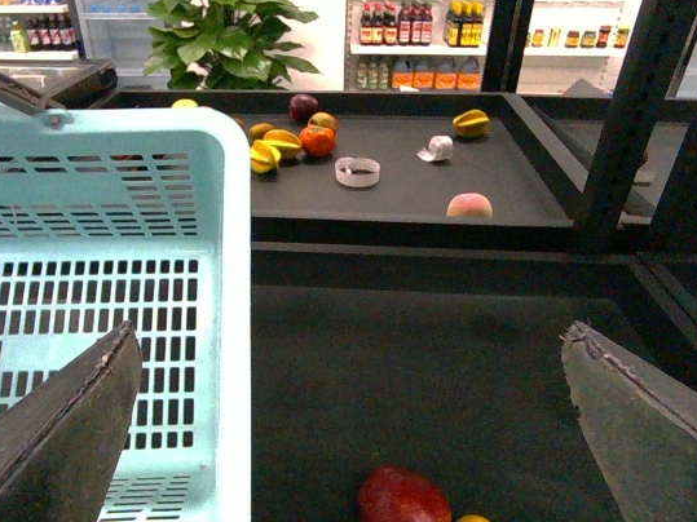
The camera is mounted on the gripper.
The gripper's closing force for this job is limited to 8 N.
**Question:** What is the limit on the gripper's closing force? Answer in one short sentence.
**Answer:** The closing force is limited to 8 N.

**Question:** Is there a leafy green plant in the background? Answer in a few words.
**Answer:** Yes, there is.

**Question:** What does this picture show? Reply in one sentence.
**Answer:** A robot gripper's view of a store-like scene, with a pale mint-green plastic basket on the left, dark surfaces holding scattered fruit, and shelves of bottles and jars in the background.

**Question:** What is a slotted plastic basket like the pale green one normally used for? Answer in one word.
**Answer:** Carrying

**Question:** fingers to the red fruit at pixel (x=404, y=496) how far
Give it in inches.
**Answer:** That's about 17.6 inches.

